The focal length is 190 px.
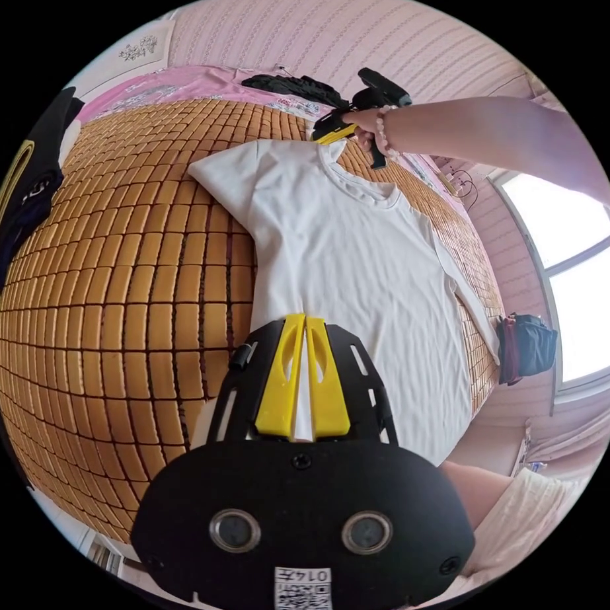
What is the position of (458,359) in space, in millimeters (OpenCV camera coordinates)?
(394, 134, 367)

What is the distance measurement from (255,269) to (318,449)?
0.677 feet

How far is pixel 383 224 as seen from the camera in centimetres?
38.0

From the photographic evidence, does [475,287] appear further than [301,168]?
Yes

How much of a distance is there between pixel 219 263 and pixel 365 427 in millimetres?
215

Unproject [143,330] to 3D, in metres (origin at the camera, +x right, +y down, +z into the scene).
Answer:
(-0.167, 0.024, 0.149)

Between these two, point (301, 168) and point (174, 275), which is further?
point (301, 168)

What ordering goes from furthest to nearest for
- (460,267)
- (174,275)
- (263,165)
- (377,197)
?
(460,267) > (377,197) > (263,165) > (174,275)

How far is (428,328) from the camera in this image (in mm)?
338

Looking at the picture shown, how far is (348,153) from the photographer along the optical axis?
460 mm

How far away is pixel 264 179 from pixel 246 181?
0.03 meters

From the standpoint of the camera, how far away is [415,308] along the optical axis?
1.091ft

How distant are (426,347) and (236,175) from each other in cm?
45.2

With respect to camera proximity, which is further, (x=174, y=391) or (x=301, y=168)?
(x=301, y=168)

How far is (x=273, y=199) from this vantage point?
253 mm

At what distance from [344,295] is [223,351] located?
0.18m

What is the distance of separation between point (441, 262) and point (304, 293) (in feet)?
1.58

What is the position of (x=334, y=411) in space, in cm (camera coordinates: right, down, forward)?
(1.1, 4.1, 6.4)

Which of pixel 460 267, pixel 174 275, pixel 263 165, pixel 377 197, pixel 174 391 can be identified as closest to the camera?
pixel 174 391

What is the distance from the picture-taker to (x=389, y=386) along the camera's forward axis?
0.25 m

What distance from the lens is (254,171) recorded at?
252mm

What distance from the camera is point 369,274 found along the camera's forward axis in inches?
11.93

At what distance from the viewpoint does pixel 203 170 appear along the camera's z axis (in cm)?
21.2
